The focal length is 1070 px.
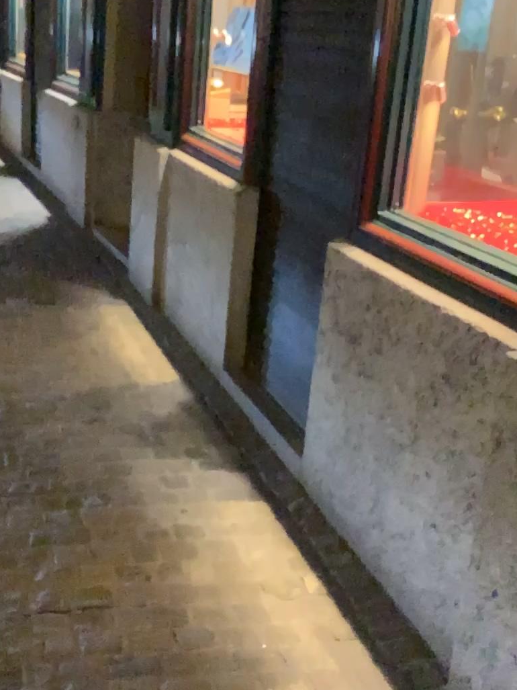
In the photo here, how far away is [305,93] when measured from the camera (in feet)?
11.6

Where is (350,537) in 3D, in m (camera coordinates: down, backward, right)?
(0.52, -2.90, 0.25)

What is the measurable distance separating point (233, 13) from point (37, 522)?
248cm

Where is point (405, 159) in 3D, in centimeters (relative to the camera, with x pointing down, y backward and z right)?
(-49, -295, 39)

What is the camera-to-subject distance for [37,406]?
3706 mm

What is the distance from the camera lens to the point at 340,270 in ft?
9.83

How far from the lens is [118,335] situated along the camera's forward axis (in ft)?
15.0

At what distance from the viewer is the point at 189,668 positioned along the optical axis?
7.57 feet

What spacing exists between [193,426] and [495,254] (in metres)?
1.53

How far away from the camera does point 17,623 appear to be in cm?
242

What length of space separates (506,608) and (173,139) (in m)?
3.25

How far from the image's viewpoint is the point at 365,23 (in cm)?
305

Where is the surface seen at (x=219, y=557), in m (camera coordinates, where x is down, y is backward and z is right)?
(0.56, -2.80, -0.10)

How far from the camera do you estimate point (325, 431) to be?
310 centimetres

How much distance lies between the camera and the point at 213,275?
4241 millimetres
